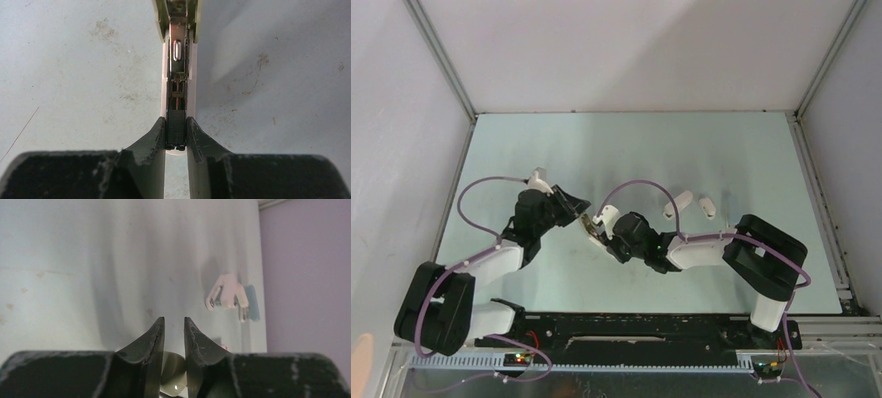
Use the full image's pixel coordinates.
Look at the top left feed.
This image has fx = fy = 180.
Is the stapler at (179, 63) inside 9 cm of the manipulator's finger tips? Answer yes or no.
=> Yes
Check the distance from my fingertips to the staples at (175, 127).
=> 16 mm
